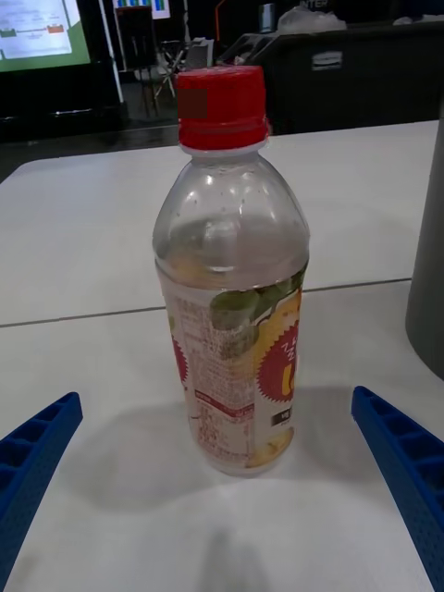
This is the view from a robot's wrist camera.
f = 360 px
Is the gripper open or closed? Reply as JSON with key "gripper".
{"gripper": "open"}

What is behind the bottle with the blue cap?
The bottle's cap is red, not blue.

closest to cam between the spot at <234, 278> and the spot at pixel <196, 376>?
The spot at <234, 278>

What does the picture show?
A clear plastic bottle with a red cap and a colourful label stands on a white table between two blue gripper fingers.

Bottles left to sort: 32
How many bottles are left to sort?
32 bottles

